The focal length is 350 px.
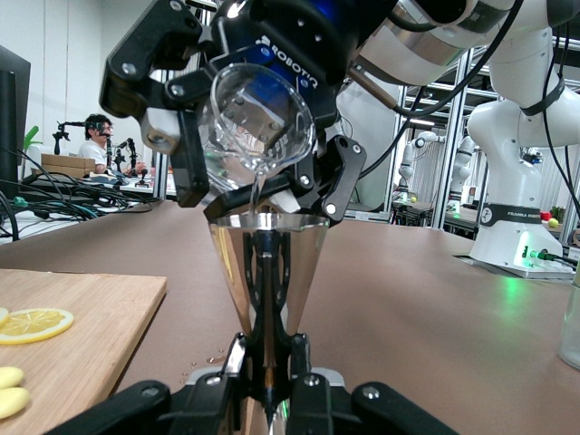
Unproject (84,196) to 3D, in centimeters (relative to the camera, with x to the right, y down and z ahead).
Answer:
(-64.1, -7.8, 107.2)

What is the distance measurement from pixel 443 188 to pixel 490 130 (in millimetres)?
766

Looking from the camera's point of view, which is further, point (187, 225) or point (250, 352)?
point (187, 225)

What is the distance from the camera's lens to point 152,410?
0.104 m

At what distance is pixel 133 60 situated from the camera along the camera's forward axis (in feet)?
0.542

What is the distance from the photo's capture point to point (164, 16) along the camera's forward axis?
17.9 centimetres

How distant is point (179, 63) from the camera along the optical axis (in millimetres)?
197

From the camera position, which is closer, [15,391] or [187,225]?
[15,391]

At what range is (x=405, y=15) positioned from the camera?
25.0 centimetres

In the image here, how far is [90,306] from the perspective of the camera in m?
0.328

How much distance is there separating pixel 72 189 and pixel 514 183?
1.196m

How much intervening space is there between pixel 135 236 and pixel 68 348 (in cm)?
51.3

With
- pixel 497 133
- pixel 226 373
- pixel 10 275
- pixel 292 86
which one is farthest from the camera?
pixel 497 133

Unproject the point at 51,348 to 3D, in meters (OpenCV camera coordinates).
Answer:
(-0.175, 0.092, 0.252)

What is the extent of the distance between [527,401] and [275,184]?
0.285m

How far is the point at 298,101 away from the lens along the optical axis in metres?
0.188

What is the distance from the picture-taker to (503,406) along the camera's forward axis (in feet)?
0.913

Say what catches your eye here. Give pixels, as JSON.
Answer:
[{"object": "clear glass beaker", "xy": [258, 117]}]
